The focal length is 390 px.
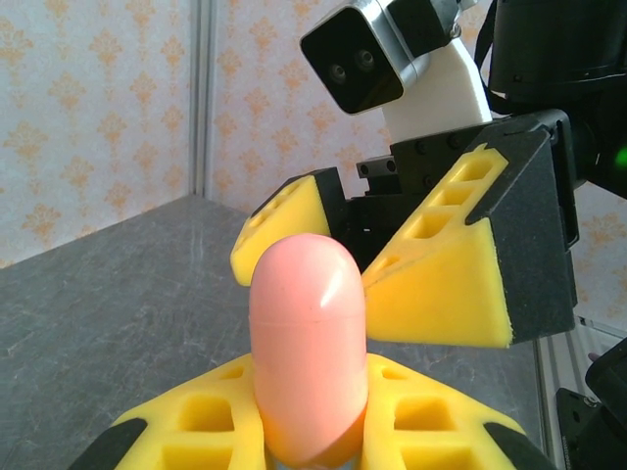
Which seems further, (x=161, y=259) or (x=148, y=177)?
(x=148, y=177)

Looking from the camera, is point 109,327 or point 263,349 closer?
point 263,349

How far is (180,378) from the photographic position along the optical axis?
0.417 meters

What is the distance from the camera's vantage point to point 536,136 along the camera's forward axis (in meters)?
0.106

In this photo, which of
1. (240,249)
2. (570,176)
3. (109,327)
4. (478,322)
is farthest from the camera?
(109,327)

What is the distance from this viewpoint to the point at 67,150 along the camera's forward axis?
59.4 cm

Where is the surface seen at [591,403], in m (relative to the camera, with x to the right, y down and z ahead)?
(0.341, 0.203, 0.461)

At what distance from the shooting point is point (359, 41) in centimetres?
14.8

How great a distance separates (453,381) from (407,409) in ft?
1.523

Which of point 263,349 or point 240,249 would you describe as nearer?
point 263,349

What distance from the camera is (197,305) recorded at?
0.526m

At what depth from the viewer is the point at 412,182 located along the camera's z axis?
0.568 ft

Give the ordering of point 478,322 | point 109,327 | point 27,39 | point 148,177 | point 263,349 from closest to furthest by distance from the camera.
1. point 263,349
2. point 478,322
3. point 109,327
4. point 27,39
5. point 148,177

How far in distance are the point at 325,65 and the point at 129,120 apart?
624mm

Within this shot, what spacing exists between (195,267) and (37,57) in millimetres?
358

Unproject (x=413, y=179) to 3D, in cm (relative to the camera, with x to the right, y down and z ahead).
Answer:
(4.7, -2.5, 17.2)

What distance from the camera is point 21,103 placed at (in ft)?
1.689

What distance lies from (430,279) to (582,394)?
1.794 ft

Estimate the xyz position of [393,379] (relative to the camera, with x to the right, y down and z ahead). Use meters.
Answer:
(0.017, 0.029, 0.077)

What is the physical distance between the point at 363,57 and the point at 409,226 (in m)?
0.081

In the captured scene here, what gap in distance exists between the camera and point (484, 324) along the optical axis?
95mm

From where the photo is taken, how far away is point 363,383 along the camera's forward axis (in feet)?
0.219

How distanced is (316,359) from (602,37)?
0.634ft
